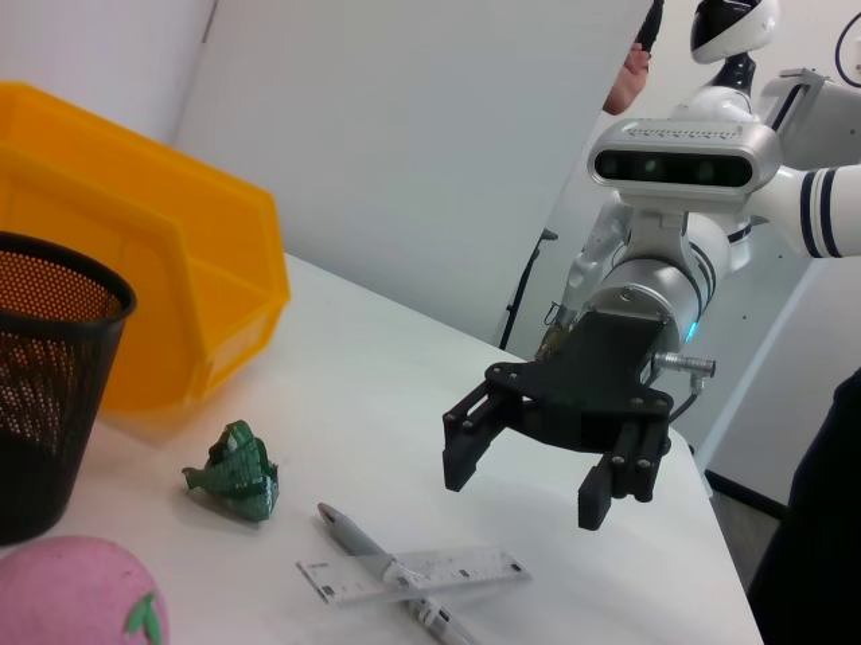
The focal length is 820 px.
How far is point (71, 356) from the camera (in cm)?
31.0
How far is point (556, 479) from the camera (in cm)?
60.8
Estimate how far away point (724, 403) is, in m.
2.111
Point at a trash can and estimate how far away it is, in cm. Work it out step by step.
Location: (67, 305)
Edges: (67, 249), (67, 500)
Size in pixels = 500 - 249 = 251 px
True size ~ 11.0 cm
Distance = focal length * true size / size in pixels = 820 * 11.0 / 251 = 35.9 cm
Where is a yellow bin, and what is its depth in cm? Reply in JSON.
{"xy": [234, 296], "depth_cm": 54.2}
